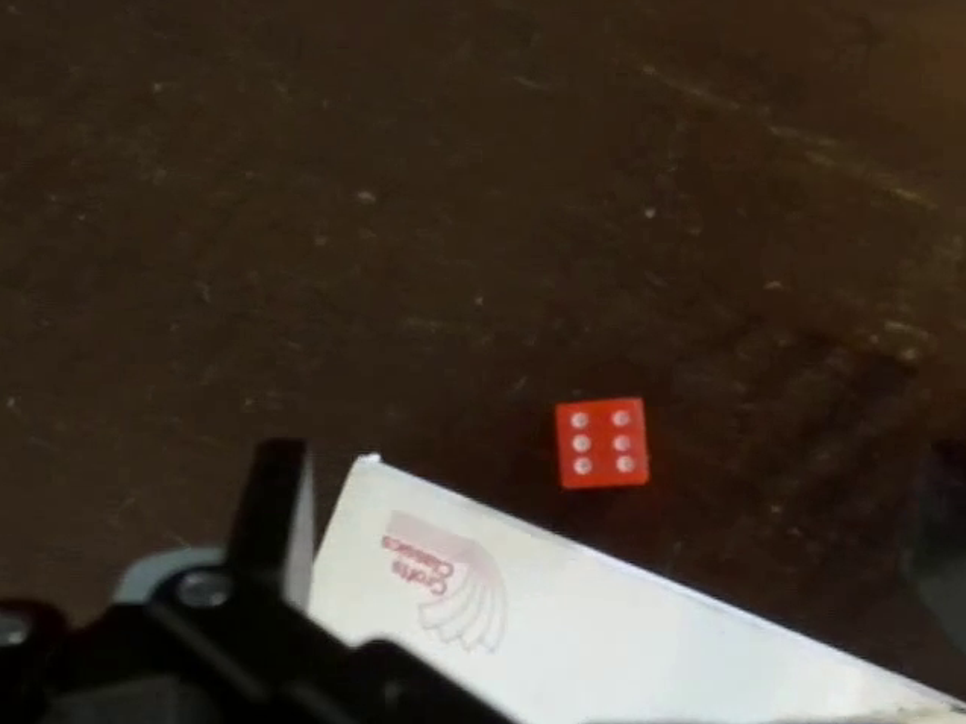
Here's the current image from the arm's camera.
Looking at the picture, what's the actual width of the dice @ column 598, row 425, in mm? 15 millimetres.
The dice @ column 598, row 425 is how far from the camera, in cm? 19.3 centimetres.
